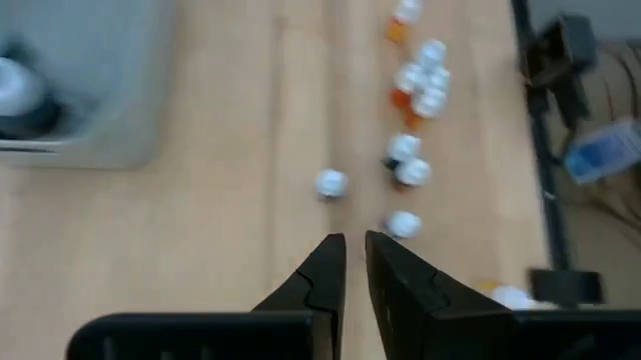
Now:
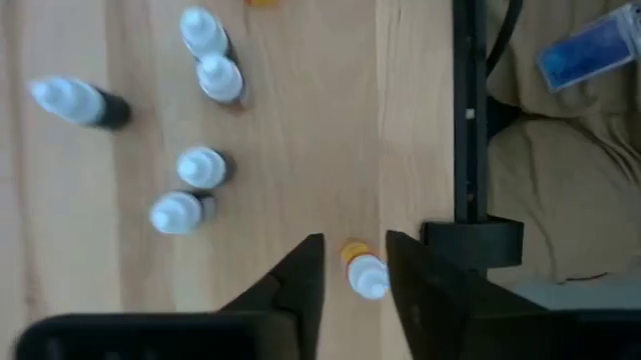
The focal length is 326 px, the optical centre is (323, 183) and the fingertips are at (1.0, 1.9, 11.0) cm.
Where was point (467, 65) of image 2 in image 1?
[542, 163]
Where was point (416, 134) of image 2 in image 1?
[518, 209]
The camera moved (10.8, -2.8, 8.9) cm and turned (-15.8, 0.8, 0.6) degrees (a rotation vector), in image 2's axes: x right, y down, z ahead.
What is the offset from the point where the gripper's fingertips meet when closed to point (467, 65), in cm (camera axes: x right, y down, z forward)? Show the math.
In image 1: (542, 163)
Lens distortion: small
With the camera's turn undone = (542, 163) rotated by (15.8, -0.8, -0.6) degrees = (547, 67)
Shift in x = 547 - 467 = 80 px
Pixels from centre = 547 - 323 = 224 px
Depth = (focal length * move right - pixels from centre * move ahead) / shift = (326 * 10.8 - 224 * 8.9) / 80 = (3520.8 - 1993.6) / 80 = 1527.2 / 80 = 19.1 cm
Right of the camera = (x - centre x) * depth / focal length = (467 - 323) * 19.1 / 326 = 8.4 cm
Down from the camera = (y - centre y) * depth / focal length = (65 - 183) * 19.1 / 326 = -6.9 cm
From the fingertips = (right, down, depth) - fingertips = (8.4, -6.9, 19.1) - (1.0, 1.9, 11.0) = (7.4, -8.8, 8.1) cm
Would the fingertips close on that exact spot? no
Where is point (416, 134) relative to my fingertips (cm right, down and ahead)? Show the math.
In image 1: (518, 209)
Lens distortion: small
With the camera's turn undone = (518, 209) rotated by (15.8, -0.8, -0.6) degrees = (515, 116)
Shift in x = 515 - 416 = 99 px
Pixels from centre = 515 - 323 = 192 px
Depth = (focal length * move right - pixels from centre * move ahead) / shift = (326 * 10.8 - 192 * 8.9) / 99 = (3520.8 - 1708.8) / 99 = 1812 / 99 = 18.3 cm
Right of the camera = (x - centre x) * depth / focal length = (416 - 323) * 18.3 / 326 = 5.2 cm
Down from the camera = (y - centre y) * depth / focal length = (134 - 183) * 18.3 / 326 = -2.8 cm
From the fingertips = (right, down, depth) - fingertips = (5.2, -2.8, 18.3) - (1.0, 1.9, 11.0) = (4.2, -4.7, 7.3) cm
Would the fingertips close on that exact spot? no
